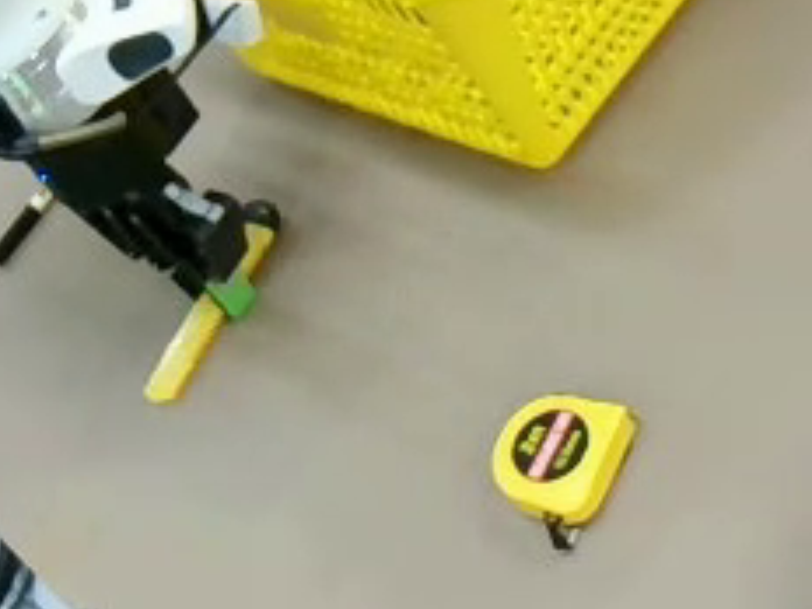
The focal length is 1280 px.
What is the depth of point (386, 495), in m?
0.68
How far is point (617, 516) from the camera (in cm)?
60.0
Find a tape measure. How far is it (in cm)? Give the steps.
Location: (558, 460)
Edges: (529, 513), (586, 401)
Size in pixels = √((586 − 529)² + (513 − 401)²) = 126 px
True size ≈ 5.9 cm
Distance from the camera = focal length × true size ÷ size in pixels = 1280 × 5.9 ÷ 126 = 59.9 cm
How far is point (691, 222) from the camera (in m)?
0.68
